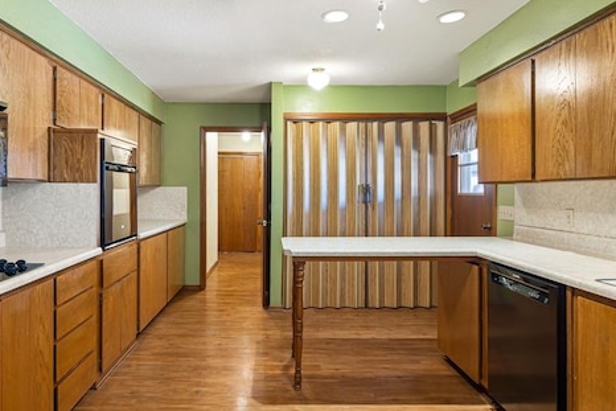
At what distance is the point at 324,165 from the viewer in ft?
14.9

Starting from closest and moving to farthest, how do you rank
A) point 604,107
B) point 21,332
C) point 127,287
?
1. point 21,332
2. point 604,107
3. point 127,287

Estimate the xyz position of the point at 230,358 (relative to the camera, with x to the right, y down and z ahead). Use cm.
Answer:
(-59, 115, 316)

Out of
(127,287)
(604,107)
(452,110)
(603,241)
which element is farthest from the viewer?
(452,110)

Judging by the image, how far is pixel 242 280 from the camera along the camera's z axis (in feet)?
19.4

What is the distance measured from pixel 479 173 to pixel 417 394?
63.0 inches

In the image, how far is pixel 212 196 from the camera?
19.8 ft

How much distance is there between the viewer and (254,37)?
3.00 metres

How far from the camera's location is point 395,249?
2756 mm

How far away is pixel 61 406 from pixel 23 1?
2.11 metres

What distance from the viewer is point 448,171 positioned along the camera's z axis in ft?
15.1

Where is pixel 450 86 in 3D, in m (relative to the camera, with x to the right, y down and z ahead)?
(1.47, -1.25, 4.56)

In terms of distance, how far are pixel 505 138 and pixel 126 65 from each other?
307 centimetres

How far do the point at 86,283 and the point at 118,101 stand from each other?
6.13 feet

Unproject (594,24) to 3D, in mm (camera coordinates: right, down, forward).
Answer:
(1349, -862, 2127)

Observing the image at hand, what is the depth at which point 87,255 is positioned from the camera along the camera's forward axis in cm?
233

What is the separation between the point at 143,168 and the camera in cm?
431

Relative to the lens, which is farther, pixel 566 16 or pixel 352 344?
pixel 352 344

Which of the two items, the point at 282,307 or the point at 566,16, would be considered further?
the point at 282,307

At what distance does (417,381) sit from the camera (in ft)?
9.56

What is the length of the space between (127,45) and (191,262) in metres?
2.91

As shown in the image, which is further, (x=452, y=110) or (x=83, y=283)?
(x=452, y=110)

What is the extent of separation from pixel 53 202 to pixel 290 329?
226 cm
